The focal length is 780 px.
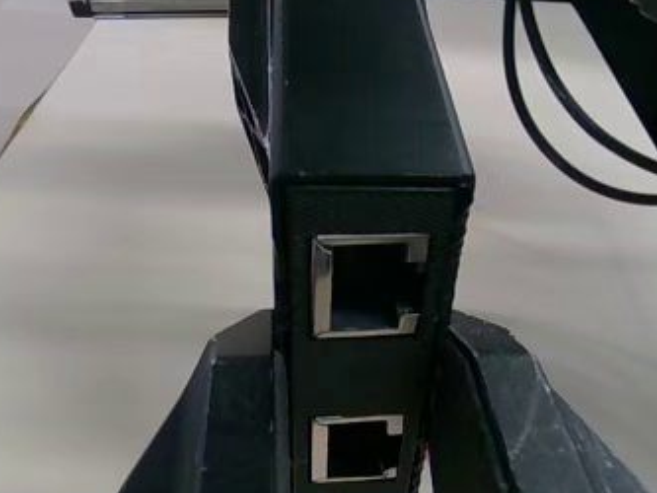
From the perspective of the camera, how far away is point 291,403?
0.292 ft

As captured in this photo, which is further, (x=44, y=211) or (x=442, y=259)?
(x=44, y=211)

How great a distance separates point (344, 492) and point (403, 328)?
0.029 m

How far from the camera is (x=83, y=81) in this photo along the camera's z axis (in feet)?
1.638

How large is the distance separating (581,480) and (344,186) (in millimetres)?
33

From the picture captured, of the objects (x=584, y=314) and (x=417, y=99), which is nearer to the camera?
(x=417, y=99)

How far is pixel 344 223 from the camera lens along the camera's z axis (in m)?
0.076

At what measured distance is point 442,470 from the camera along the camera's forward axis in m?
0.085

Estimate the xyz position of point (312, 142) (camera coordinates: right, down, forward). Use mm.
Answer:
(-2, -10, 77)

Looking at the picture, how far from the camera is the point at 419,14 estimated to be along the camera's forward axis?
9.5 cm

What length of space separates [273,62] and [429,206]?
0.025 meters

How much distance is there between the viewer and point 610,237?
39.9 centimetres

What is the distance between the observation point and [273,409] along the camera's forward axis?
76 millimetres

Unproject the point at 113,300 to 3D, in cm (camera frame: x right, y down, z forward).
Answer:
(-9.4, 2.4, 33.5)

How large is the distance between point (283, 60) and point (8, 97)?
44.2 cm

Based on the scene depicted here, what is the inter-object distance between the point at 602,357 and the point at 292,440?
26.8 cm

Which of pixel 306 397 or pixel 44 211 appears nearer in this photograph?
pixel 306 397

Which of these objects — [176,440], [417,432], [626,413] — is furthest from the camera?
[626,413]

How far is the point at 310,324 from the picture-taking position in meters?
0.082

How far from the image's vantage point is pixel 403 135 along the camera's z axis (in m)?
0.079

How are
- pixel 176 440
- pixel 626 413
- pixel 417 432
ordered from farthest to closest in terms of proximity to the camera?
pixel 626 413 → pixel 417 432 → pixel 176 440

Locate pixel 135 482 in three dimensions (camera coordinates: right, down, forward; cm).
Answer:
(-1.7, 2.1, 6.7)
